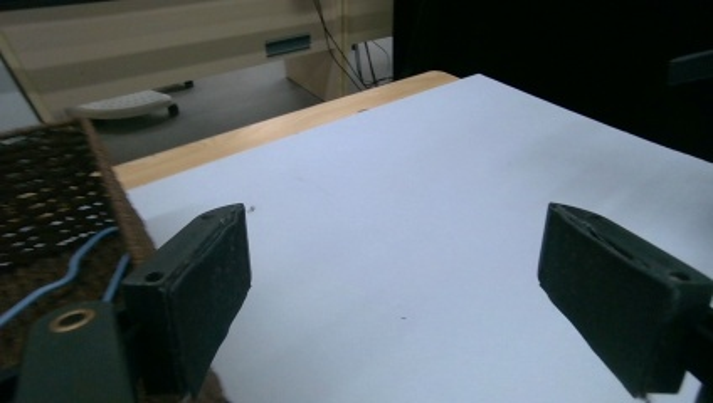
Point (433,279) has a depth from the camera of 32.5 cm.
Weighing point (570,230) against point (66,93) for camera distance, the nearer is point (570,230).
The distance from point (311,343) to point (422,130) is 35.4 cm.
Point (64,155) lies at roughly 30.0 cm from the camera.
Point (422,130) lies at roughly 53.0 cm from the camera.
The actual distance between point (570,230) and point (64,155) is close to 36.6 cm.
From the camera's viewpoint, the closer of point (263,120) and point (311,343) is point (311,343).
